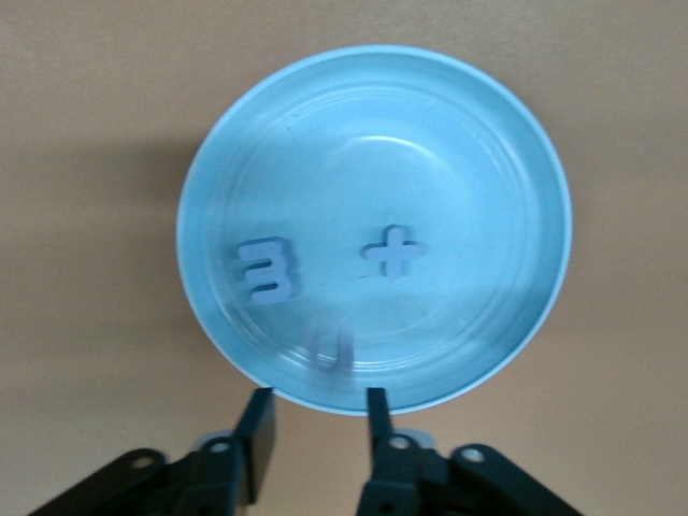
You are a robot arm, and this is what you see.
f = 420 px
From the jaws, how far left or right is the blue plus at pixel (395,252)? I need it in metres. Count right as positive.
=> 0.038
From the jaws, how far left or right is the blue plate at pixel (373,225)? I need it in metres. Use signs: + is right.
=> 0.026
By how much should the gripper move forward to bring its tips level with the blue plus at pixel (395,252)? I need it in metres.
=> 0.068
Approach-axis distance from fingertips to the blue plate at pixel (373,225), please. I need it in metres.
=> 0.067
